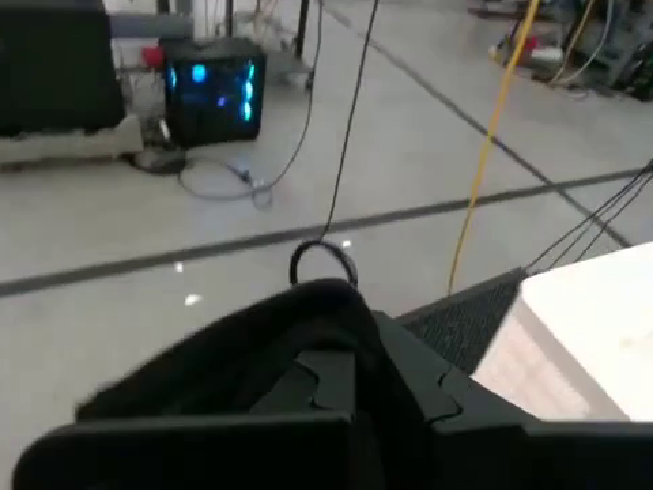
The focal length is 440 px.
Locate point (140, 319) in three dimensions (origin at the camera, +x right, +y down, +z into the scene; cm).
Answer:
(-65.8, 26.3, 154.1)

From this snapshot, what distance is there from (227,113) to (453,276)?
1.43m

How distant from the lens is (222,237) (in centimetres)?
191.6

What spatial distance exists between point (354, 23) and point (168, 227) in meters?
3.27

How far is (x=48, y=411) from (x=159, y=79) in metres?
1.68

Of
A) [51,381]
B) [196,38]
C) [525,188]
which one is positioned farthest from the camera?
[525,188]

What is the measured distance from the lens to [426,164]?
2.71m

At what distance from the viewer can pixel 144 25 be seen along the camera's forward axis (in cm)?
207.4

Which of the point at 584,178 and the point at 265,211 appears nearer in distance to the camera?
the point at 265,211

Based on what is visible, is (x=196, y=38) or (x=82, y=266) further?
(x=196, y=38)

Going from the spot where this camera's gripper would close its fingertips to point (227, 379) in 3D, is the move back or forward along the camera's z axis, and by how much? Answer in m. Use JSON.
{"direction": "back", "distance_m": 0.027}

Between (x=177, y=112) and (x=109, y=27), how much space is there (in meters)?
0.50

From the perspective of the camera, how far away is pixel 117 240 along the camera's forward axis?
178.8cm

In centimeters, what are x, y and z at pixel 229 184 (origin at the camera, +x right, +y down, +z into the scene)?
(-48.6, -30.1, 219.1)

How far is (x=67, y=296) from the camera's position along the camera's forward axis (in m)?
1.56

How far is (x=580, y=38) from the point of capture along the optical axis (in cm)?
421.9

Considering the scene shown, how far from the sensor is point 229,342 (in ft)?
0.28

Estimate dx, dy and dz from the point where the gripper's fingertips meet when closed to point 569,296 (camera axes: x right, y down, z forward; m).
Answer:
(0.191, 0.022, 0.252)

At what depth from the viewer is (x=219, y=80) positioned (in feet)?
7.24

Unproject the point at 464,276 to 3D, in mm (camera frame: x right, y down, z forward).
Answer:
(639, 149, 2053)

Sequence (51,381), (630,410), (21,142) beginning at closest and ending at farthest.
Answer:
(630,410)
(51,381)
(21,142)

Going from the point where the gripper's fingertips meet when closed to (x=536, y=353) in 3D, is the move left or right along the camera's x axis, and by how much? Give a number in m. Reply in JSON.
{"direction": "right", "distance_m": 0.152}

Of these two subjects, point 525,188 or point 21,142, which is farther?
point 525,188

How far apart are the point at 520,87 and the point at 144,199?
11.408 feet

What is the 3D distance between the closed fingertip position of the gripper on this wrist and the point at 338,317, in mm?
22

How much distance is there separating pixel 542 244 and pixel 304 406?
2550 millimetres

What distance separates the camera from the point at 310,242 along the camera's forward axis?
1919 millimetres
